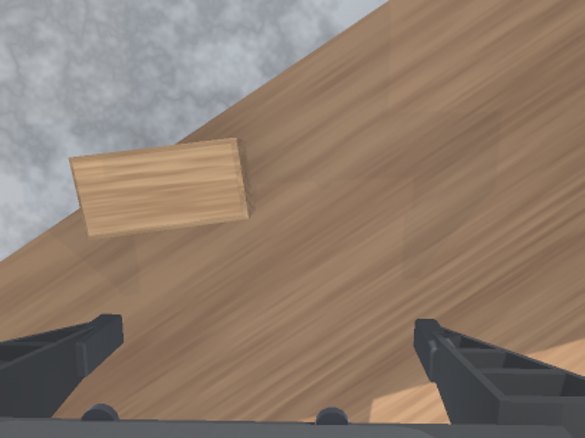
* **depth reading for the block at (163, 187):** 102 mm
* **the point at (40, 224) distance to camera:** 126 mm
* **the point at (2, 241) distance from viewpoint:** 127 mm
